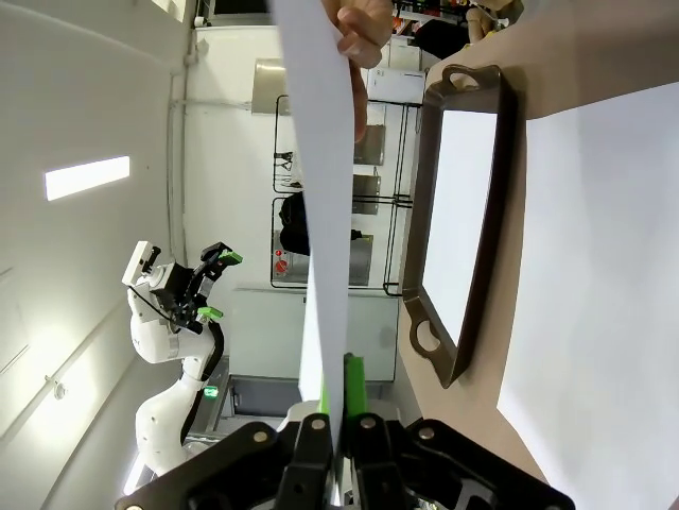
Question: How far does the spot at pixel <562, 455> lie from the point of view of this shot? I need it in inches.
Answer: About 9.6 in

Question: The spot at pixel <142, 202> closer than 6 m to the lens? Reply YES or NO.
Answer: YES

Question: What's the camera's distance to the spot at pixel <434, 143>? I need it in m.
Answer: About 0.595 m

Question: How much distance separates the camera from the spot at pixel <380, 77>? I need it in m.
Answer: About 3.441 m

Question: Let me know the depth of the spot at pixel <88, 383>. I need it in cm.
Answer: About 224.0 cm

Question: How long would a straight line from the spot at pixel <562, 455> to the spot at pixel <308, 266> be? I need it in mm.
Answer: About 4275 mm

